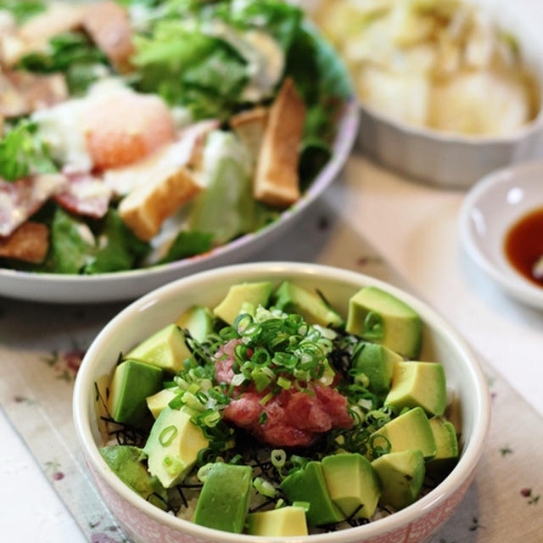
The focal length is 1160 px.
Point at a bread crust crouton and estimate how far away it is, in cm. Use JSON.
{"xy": [281, 149], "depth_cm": 48.9}
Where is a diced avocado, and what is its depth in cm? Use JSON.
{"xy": [173, 446], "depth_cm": 33.8}
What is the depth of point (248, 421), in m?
0.343
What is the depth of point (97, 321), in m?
0.449
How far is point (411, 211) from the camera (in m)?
0.525
